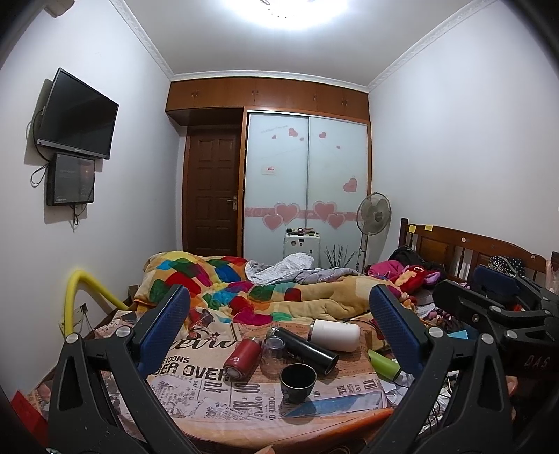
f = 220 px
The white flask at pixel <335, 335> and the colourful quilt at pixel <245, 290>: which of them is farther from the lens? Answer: The colourful quilt is deeper.
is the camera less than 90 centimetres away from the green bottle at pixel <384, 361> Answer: yes
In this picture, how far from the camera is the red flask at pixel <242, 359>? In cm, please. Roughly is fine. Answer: About 43 centimetres from the camera.
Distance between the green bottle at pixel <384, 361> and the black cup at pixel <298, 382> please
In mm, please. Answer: Roughly 352 millimetres.
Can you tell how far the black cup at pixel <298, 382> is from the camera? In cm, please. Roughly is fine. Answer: I'd estimate 37 centimetres.
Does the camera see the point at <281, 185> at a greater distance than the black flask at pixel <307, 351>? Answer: yes
